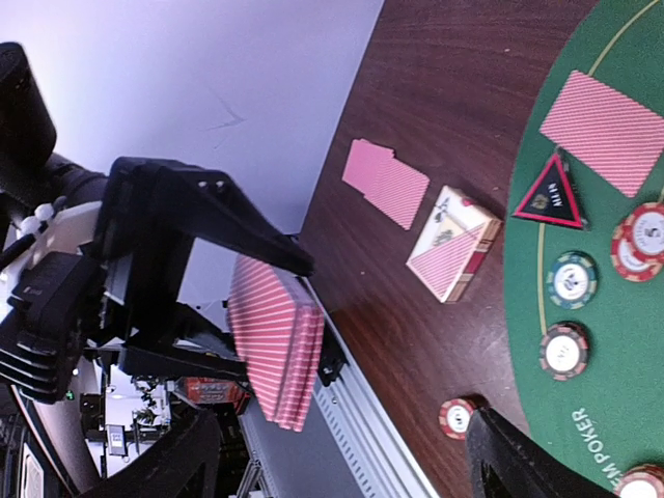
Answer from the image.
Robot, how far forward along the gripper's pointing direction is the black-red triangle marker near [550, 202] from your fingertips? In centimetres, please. 16.3 centimetres
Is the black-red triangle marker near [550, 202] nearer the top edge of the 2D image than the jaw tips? yes
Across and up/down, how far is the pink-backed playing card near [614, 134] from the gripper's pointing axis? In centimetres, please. right by 19.9 centimetres / up by 8.5 centimetres
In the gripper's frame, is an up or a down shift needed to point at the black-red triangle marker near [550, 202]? up
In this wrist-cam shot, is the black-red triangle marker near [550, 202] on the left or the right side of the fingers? right
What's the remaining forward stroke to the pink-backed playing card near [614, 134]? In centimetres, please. 14.6 centimetres
